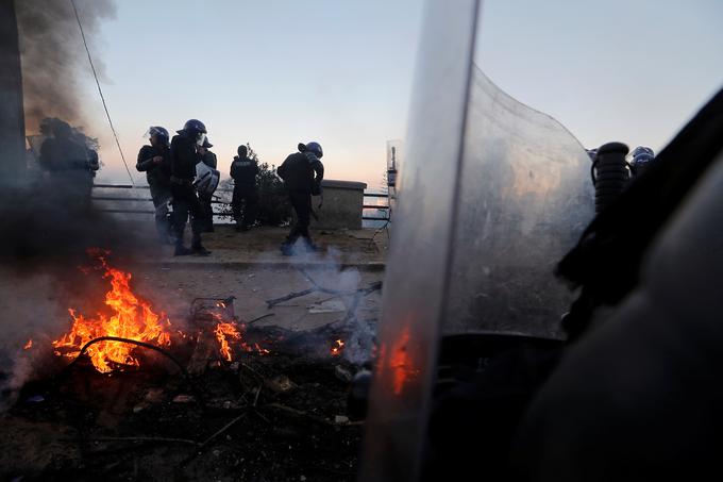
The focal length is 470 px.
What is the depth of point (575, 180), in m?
1.820
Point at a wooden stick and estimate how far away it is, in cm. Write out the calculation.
Location: (136, 439)
Edges: (63, 438), (198, 443)
Size in the image = √((198 − 63)² + (443 − 438)²) = 135 px
Real size ≈ 71.3 cm
Depth = focal length × real size / size in the image = 470 × 71.3 / 135 = 248.2 cm
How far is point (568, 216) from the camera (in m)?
1.794
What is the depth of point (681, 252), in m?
1.104
